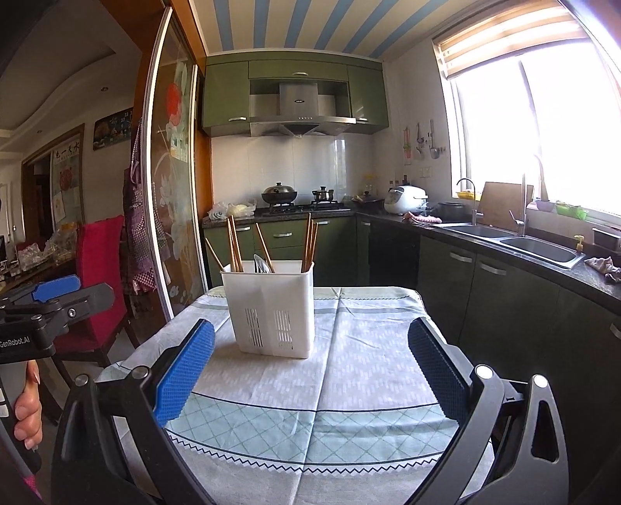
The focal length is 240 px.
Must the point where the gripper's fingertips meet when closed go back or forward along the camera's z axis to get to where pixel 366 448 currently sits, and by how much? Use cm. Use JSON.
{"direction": "forward", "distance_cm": 7.3}

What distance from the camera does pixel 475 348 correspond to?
767 millimetres

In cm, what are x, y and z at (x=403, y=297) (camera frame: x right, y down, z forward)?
(24.3, 10.5, 57.3)

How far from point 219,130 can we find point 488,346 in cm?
244.8

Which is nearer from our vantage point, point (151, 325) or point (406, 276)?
point (406, 276)

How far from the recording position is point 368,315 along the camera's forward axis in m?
0.511

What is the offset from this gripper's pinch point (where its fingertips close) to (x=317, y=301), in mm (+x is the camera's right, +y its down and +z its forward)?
(21, 75, 464)

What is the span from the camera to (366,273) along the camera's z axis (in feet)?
6.252

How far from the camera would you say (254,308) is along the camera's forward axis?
0.363 meters

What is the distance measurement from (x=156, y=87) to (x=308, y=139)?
1.694m

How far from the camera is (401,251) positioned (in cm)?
134.8

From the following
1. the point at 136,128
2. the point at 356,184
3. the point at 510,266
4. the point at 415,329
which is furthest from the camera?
the point at 356,184

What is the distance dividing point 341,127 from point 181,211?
159.4cm

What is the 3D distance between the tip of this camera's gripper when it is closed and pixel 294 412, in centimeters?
22.1

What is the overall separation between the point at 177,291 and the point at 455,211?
177.8 centimetres

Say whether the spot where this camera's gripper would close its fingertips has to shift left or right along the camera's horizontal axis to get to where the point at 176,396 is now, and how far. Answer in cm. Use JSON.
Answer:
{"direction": "left", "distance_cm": 5.0}

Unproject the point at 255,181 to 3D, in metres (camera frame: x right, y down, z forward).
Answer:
(-0.527, -0.749, 2.270)

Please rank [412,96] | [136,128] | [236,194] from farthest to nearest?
[236,194]
[412,96]
[136,128]

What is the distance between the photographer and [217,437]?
0.219 m

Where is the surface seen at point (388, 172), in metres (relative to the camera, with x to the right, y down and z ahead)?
(0.808, -0.848, 2.220)

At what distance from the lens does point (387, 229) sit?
1.490 meters

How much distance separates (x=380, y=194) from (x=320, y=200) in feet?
2.245

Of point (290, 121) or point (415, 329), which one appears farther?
point (290, 121)

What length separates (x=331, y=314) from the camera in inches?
20.74

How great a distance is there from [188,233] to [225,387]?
1394 mm

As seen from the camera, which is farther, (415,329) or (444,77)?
(444,77)

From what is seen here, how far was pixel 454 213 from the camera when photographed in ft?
4.440
